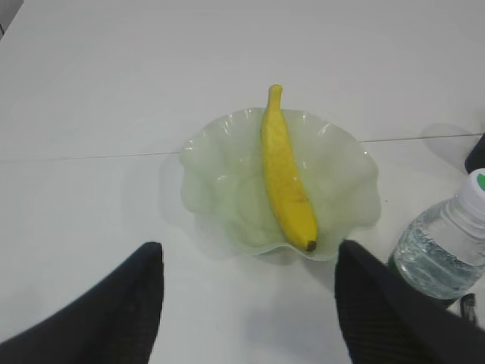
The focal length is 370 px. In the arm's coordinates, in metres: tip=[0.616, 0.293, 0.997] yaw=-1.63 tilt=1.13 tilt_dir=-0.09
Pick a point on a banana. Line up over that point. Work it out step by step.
Banana: at (286, 174)
Where the gripper would land: below the picture
Error right in the picture ~ 0.059 m
Error up in the picture ~ 0.230 m
Picture right, in the arm's axes = (cos(yaw), sin(yaw)) = (cos(-1.63), sin(-1.63)) = (-0.059, -0.998)
Picture up, in the arm's axes = (-sin(yaw), cos(yaw)) = (0.998, -0.059)
Move = error right * picture right + error up * picture up = 0.059 * (-0.059, -0.998) + 0.230 * (0.998, -0.059) = (0.226, -0.072) m
Goal = tip + move = (0.616, 0.293) + (0.226, -0.072) = (0.842, 0.221) m
Length of the move = sqrt(0.226**2 + (-0.072)**2) = 0.237 m
Already lined up (within 0.02 m)? 0.237 >= 0.02, so no
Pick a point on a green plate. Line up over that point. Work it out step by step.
Green plate: at (349, 174)
Where the gripper would land: below the picture
Error right in the picture ~ 0.132 m
Error up in the picture ~ 0.234 m
Picture right, in the arm's axes = (cos(yaw), sin(yaw)) = (cos(-1.63), sin(-1.63)) = (-0.059, -0.998)
Picture up, in the arm's axes = (-sin(yaw), cos(yaw)) = (0.998, -0.059)
Move = error right * picture right + error up * picture up = 0.132 * (-0.059, -0.998) + 0.234 * (0.998, -0.059) = (0.226, -0.146) m
Goal = tip + move = (0.616, 0.293) + (0.226, -0.146) = (0.842, 0.147) m
Length of the move = sqrt(0.226**2 + (-0.146)**2) = 0.269 m
Already lined up (within 0.02 m)? 0.269 >= 0.02, so no
